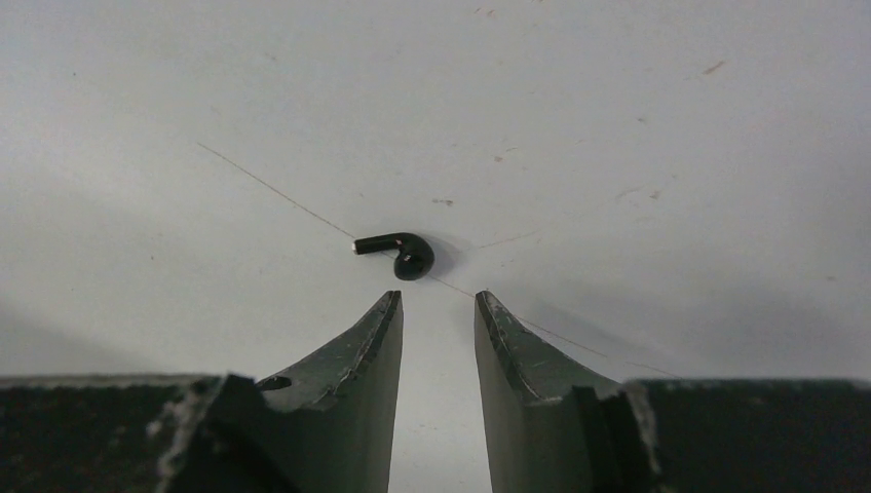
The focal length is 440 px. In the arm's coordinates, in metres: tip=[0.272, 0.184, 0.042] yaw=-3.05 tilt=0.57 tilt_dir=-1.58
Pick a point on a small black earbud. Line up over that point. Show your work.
Small black earbud: pixel (405, 254)
Going straight down, the gripper lands at: (433, 269)
Gap right in the picture ≈ -0.010 m
Gap up in the picture ≈ 0.007 m
Picture right, in the arm's axes = (cos(yaw), sin(yaw)) = (cos(-3.05), sin(-3.05)) = (-0.996, -0.091)
Picture up, in the arm's axes = (-sin(yaw), cos(yaw)) = (0.091, -0.996)
Move = gap right · picture right + gap up · picture up = -0.010 · (-0.996, -0.091) + 0.007 · (0.091, -0.996) = (0.011, -0.006) m
New position = tip + move = (0.272, 0.184) + (0.011, -0.006) = (0.283, 0.178) m
Distance to move = √(0.011² + (-0.006)²) = 0.013 m
Lined up to begin with (within 0.02 m)? 0.013 < 0.02, so yes
